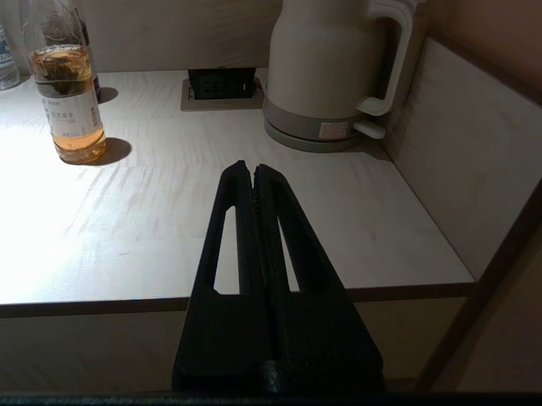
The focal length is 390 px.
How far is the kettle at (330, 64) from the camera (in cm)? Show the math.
Real size ≈ 16.8 cm
Edge pixels: (270, 53), (411, 79)
Size in pixels = sqrt((411 - 270)^2 + (79 - 53)^2) = 143 px
Distance = focal length * real size / size in pixels = 390 * 16.8 / 143 = 45.8 cm
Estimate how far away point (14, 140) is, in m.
0.534
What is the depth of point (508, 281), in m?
0.325
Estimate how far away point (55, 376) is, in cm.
37.4
